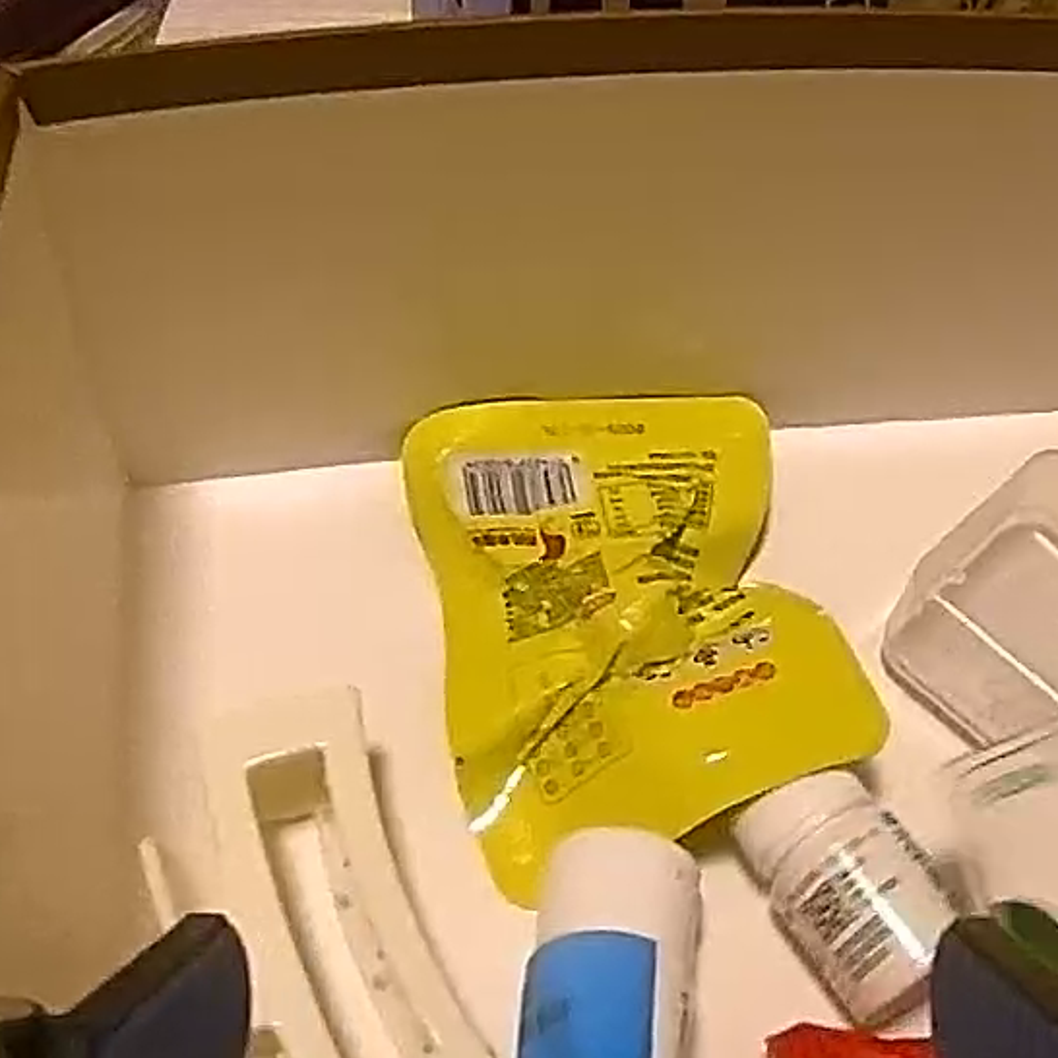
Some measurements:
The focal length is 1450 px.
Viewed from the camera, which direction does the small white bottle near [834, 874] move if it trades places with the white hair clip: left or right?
Left
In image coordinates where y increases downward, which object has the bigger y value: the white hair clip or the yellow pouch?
The white hair clip
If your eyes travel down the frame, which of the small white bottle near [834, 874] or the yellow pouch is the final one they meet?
The small white bottle
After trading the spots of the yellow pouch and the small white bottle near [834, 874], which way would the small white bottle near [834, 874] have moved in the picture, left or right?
Left
